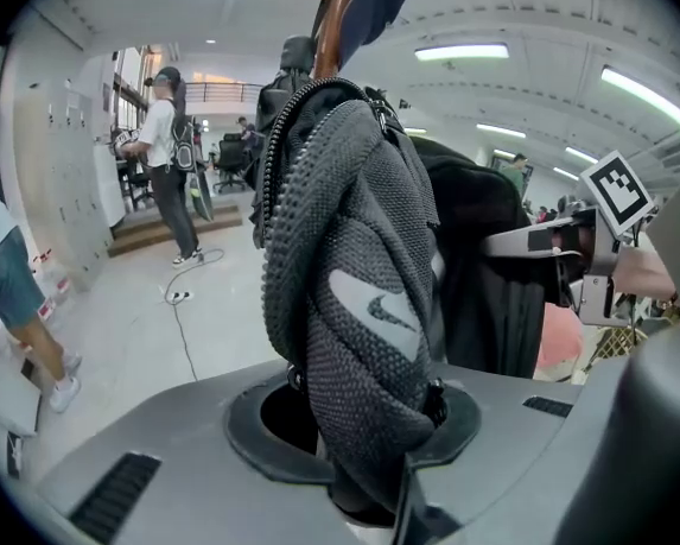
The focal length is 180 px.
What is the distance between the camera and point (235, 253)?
1558mm

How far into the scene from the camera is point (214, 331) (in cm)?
88.7

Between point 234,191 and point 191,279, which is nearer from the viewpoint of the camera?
point 191,279

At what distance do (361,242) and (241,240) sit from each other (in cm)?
204.3

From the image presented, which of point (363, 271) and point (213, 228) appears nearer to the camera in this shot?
point (363, 271)

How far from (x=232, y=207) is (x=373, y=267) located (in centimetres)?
274.5

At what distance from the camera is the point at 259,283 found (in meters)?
1.282

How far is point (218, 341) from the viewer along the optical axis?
2.779 feet

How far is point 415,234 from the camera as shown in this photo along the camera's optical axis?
0.073 meters

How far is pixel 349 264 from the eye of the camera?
0.060 meters

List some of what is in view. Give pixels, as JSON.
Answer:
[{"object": "padded mesh shoulder strap", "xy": [353, 280]}]

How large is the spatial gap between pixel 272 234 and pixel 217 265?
1672 millimetres

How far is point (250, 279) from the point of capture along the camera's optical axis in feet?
4.269

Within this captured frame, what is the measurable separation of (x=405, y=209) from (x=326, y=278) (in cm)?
4.5

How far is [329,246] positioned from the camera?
62mm

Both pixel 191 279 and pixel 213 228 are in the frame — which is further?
pixel 213 228

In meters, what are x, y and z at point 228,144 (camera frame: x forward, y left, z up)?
(2.395, 1.948, 2.181)

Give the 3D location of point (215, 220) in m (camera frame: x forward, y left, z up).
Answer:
(1.935, 1.555, 0.633)
